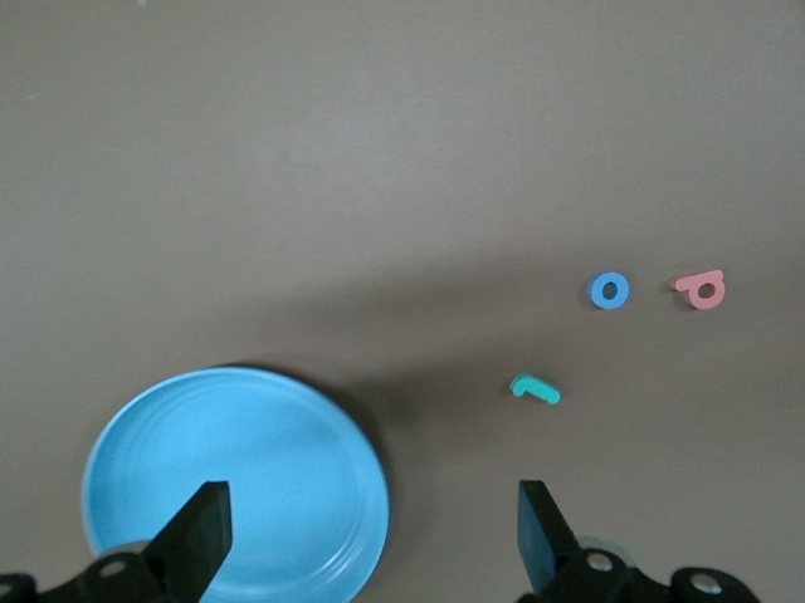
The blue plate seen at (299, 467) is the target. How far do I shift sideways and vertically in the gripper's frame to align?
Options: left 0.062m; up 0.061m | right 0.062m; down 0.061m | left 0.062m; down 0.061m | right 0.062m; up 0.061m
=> left 0.062m; down 0.061m
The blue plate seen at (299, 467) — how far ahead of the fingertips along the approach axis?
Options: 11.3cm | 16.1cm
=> 16.1cm
